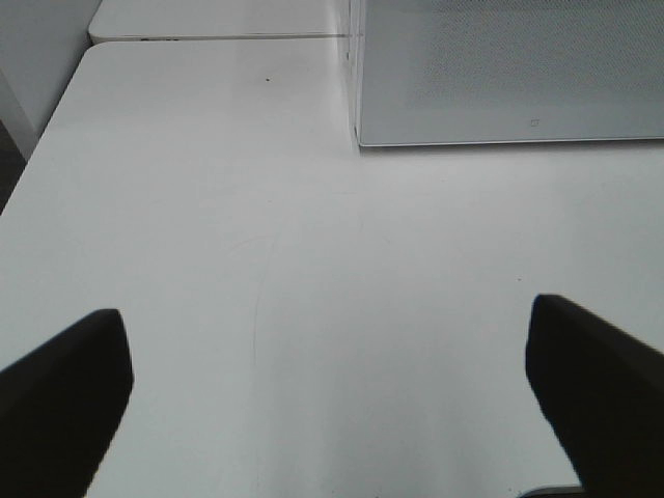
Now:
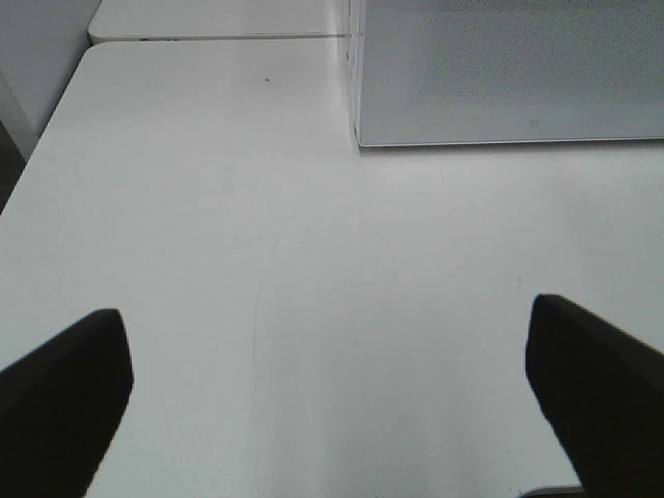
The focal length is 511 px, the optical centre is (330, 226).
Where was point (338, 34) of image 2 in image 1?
[338, 34]
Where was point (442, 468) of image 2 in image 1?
[442, 468]
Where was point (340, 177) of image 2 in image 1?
[340, 177]
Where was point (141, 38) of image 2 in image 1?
[141, 38]
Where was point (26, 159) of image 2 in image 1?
[26, 159]
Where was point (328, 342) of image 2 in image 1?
[328, 342]
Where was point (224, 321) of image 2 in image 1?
[225, 321]
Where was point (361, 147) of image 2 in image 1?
[361, 147]
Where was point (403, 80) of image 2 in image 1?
[403, 80]
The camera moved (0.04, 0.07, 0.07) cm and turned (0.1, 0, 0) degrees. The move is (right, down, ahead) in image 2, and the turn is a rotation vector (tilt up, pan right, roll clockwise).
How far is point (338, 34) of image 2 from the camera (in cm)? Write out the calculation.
In image 1: (338, 34)
Lens distortion: small
Without the rotation = (338, 34) rotated by (-0.1, 0, 0) degrees = (338, 35)
Parallax in y = 35 - 34 = 1 px, too small to triangulate
Estimated depth: about 69.4 cm
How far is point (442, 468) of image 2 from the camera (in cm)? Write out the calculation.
In image 1: (442, 468)
Lens distortion: small
Without the rotation = (442, 468) rotated by (-0.1, 0, 0) degrees = (442, 469)
Parallax in y = 469 - 468 = 1 px, too small to triangulate
Estimated depth: about 32.7 cm
